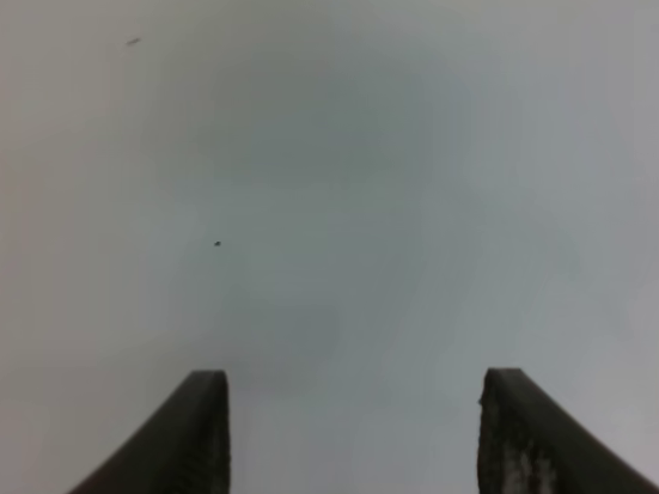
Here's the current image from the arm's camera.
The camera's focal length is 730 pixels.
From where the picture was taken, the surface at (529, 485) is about ten centimetres away.
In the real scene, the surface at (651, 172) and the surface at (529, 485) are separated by twenty-seven centimetres, point to point.
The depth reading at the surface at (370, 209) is thirty-four centimetres.
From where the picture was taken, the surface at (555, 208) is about thirty-three centimetres away.
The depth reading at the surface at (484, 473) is twelve centimetres.
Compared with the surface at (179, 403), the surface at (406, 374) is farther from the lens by twenty-one centimetres.
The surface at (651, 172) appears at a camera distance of thirty-three centimetres.
